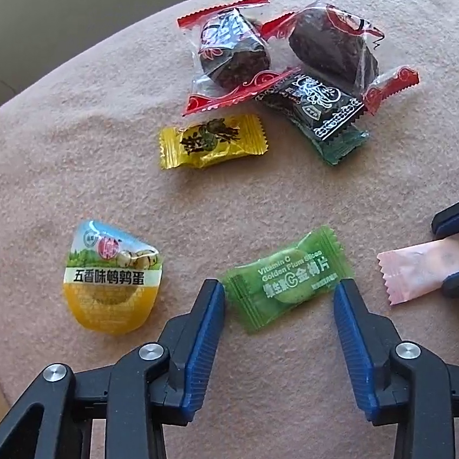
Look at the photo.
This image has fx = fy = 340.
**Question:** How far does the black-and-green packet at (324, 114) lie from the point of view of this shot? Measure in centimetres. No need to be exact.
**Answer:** about 14 centimetres

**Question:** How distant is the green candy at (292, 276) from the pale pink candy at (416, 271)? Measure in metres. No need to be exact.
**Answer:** about 0.05 metres

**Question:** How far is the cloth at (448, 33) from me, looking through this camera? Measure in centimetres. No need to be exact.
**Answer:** about 18 centimetres

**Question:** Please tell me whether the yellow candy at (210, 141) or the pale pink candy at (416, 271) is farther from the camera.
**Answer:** the yellow candy

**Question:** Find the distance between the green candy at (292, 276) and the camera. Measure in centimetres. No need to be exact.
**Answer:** about 12 centimetres

